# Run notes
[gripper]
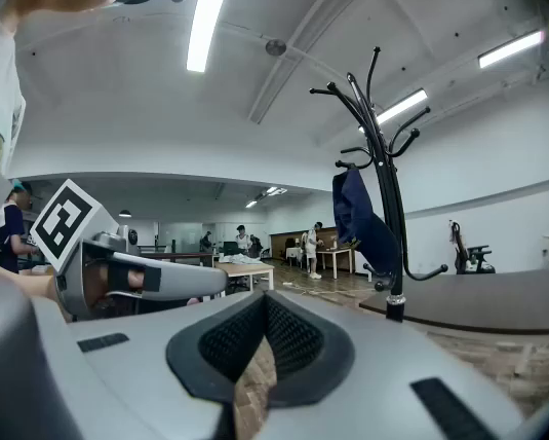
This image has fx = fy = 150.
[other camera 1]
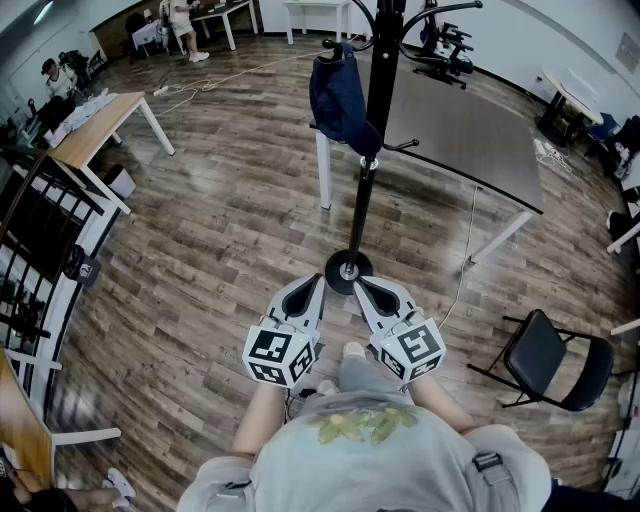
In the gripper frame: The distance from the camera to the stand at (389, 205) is 36 centimeters.
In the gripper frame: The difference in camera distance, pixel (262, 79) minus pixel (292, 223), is -364 centimeters.
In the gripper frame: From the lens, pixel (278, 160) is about 305 centimeters away.
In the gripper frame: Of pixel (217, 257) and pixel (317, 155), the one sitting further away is pixel (317, 155).
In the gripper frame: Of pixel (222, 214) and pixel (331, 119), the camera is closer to pixel (331, 119).
